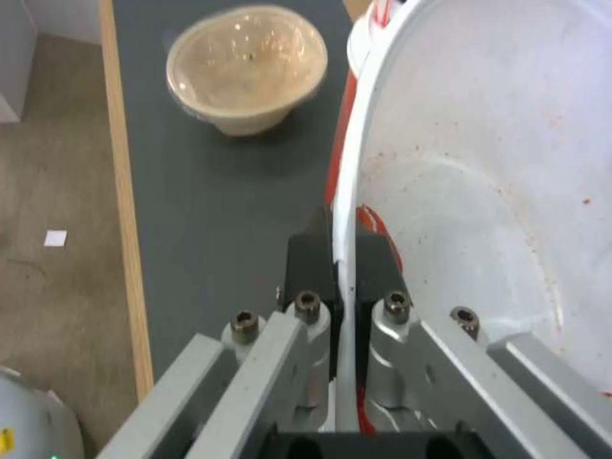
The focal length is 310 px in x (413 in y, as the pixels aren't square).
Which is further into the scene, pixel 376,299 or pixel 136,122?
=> Pixel 136,122.
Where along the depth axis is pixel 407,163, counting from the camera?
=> 18.6 centimeters.
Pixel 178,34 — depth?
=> 45.4 centimeters.
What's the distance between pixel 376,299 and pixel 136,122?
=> 39.2 centimeters.
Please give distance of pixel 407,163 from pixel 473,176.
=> 4.8 centimeters.
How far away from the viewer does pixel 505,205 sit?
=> 20.0 centimeters.
